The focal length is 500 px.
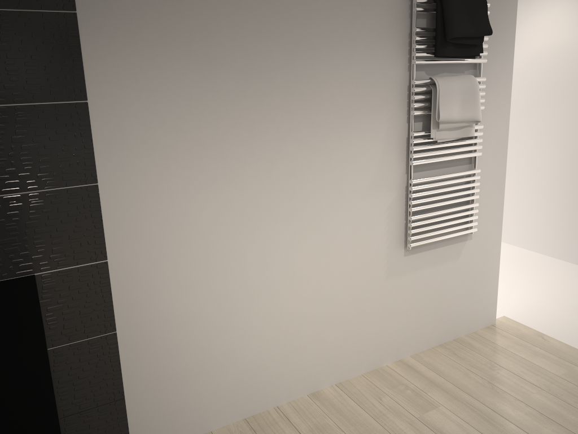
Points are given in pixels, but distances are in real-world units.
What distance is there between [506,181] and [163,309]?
339 cm

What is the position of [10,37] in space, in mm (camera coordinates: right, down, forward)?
(-848, -495, 1523)

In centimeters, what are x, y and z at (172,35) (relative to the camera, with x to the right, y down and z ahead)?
(-41, -58, 176)

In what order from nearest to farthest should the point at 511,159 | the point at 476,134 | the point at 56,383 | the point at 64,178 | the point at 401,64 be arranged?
the point at 64,178
the point at 56,383
the point at 401,64
the point at 476,134
the point at 511,159

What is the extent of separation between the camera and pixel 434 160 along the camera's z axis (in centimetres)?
243

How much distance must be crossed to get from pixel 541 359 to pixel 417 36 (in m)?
1.76

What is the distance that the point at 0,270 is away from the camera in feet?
5.35

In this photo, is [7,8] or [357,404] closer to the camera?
[7,8]

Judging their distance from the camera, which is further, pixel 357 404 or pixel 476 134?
pixel 476 134

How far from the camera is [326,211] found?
7.30 ft

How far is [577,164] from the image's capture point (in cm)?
374

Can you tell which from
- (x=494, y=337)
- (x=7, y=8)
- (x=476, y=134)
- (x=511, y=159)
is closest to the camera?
(x=7, y=8)

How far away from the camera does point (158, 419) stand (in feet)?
6.61

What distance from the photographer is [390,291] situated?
8.24ft

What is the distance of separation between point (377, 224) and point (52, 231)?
1.41 m

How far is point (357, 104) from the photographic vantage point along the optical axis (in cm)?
220

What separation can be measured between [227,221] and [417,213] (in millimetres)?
1024

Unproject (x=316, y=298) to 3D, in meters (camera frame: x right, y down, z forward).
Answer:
(0.13, 0.45, 2.29)

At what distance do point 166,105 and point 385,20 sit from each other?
1047mm

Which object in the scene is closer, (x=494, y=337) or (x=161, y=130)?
(x=161, y=130)

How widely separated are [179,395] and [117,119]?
1.13 m

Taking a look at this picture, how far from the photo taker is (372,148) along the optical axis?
7.50 feet

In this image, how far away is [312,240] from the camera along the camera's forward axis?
222cm
